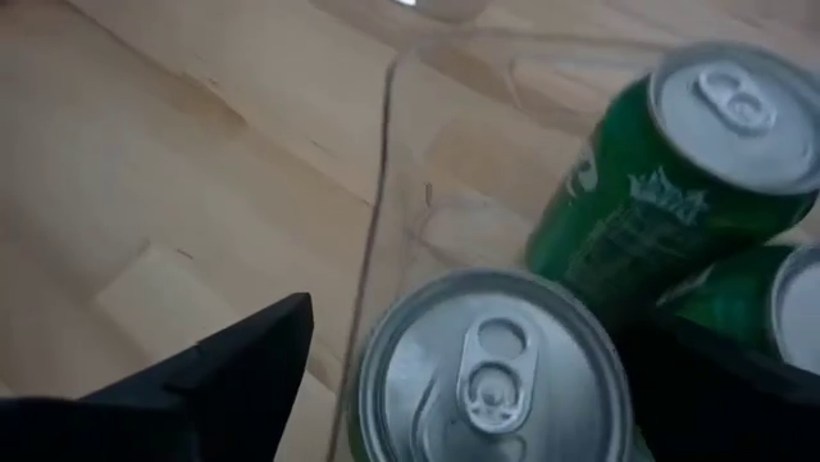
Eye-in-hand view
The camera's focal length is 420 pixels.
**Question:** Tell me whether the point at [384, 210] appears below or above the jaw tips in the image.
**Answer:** In the image, the point at [384, 210] is above the jaw tips.

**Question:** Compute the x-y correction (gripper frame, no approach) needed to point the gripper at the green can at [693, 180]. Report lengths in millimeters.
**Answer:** Go 66 mm to the right and 30 mm up.

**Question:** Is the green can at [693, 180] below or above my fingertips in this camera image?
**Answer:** The green can at [693, 180] appears above the fingertips in the camera image.

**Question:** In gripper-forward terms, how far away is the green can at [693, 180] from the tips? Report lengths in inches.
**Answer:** 0.6 in ahead.

